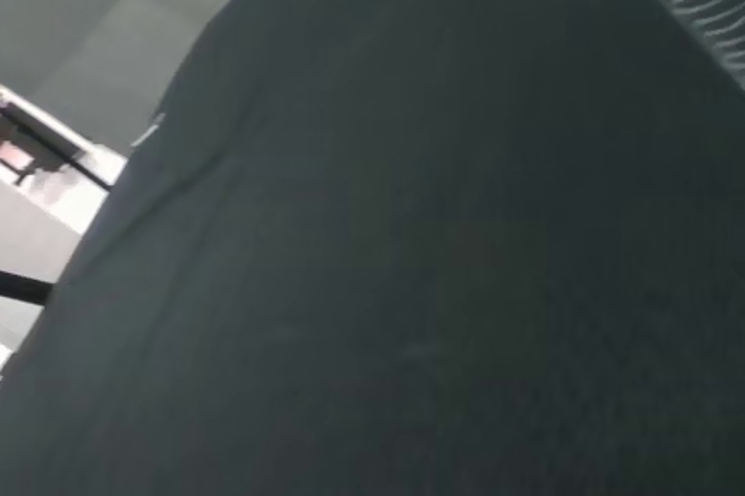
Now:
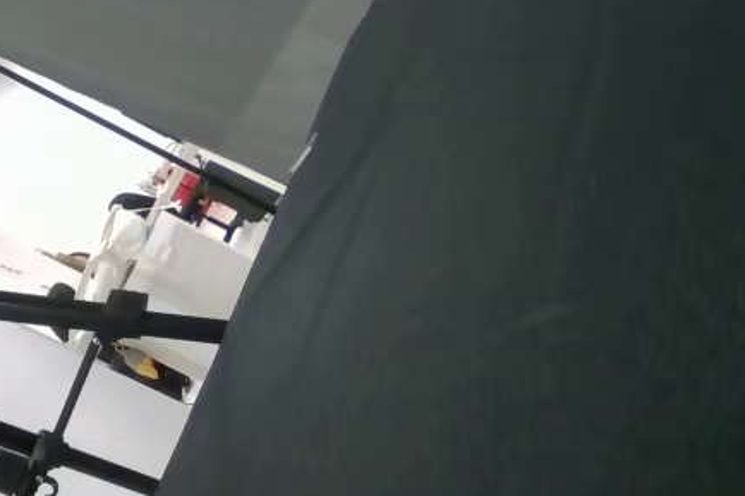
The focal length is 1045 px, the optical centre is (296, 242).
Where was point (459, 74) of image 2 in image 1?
[338, 100]
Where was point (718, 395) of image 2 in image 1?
[587, 447]
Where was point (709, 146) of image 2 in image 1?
[589, 236]
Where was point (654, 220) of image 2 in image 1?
[536, 288]
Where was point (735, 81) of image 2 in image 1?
[615, 185]
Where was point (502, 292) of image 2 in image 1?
[382, 320]
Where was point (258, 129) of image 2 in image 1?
[79, 84]
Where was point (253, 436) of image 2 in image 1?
[91, 408]
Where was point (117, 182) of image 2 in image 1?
out of view
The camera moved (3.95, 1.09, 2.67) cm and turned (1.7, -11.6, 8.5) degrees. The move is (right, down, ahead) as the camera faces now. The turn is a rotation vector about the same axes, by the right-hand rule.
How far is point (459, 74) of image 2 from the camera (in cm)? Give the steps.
Match in image 1: (338, 100)
Lens distortion: small
With the camera's turn undone = (338, 100) rotated by (-1.7, 11.6, -8.5) degrees = (533, 107)
Disparity in x = 533 - 459 = 74 px
Pixels from centre = 533 - 296 = 237 px
Depth = (focal length × move right - pixels from centre × move ahead) / disparity = (1045 × 3.95 - 237 × 2.67) / 74 = (4127.75 - 632.79) / 74 = 3494.96 / 74 = 47.2 cm
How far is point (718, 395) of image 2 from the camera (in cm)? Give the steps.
Match in image 1: (587, 447)
Lens distortion: small
With the camera's turn undone = (587, 447) rotated by (-1.7, 11.6, -8.5) degrees = (867, 432)
Disparity in x = 867 - 718 = 149 px
Pixels from centre = 867 - 296 = 571 px
Depth = (focal length × move right - pixels from centre × move ahead) / disparity = (1045 × 3.95 - 571 × 2.67) / 149 = (4127.75 - 1524.57) / 149 = 2603.18 / 149 = 17.5 cm
